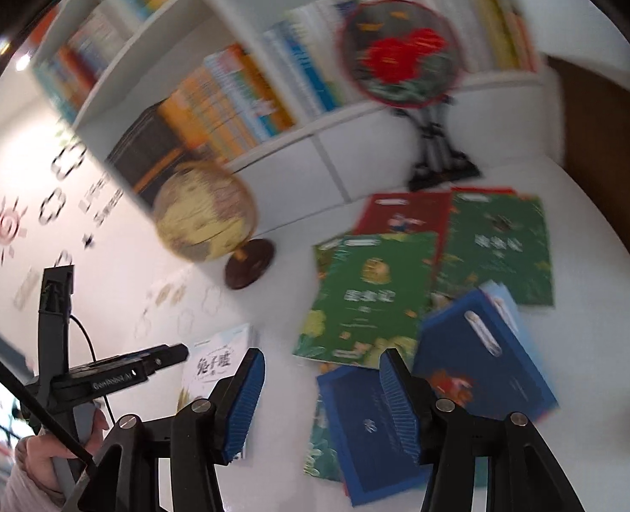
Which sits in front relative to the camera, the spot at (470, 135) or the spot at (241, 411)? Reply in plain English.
The spot at (241, 411) is closest.
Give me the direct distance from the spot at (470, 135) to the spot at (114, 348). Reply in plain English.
My estimate is 191.5cm.
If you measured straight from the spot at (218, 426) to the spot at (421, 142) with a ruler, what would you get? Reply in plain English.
50.5cm
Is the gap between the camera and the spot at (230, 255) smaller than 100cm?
Yes.
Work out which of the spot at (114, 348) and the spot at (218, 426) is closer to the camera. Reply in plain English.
The spot at (218, 426).
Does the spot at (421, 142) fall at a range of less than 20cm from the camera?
No.
